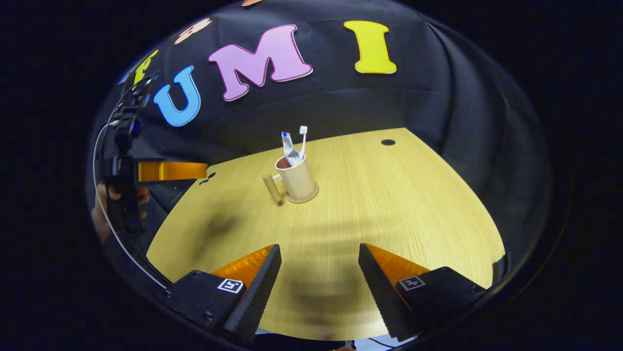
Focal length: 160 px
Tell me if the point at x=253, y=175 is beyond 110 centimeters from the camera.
no
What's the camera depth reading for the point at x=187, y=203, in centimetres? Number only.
52.9
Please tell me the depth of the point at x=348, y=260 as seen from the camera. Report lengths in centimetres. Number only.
22.7
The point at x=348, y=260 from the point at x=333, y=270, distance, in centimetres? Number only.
3.1
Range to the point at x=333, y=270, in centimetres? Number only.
21.8
